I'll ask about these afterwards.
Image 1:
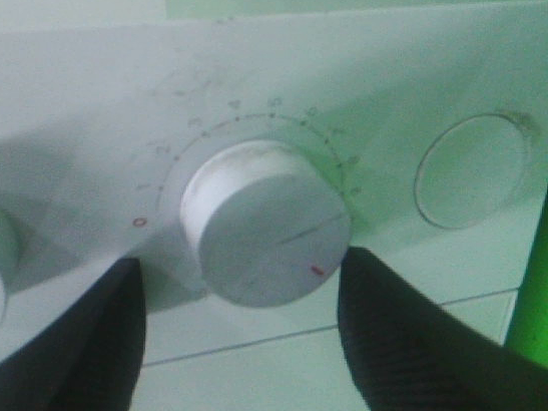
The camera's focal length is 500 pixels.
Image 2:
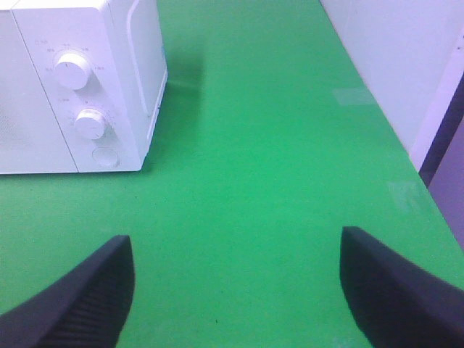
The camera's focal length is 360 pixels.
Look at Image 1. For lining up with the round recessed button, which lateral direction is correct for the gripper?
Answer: Right
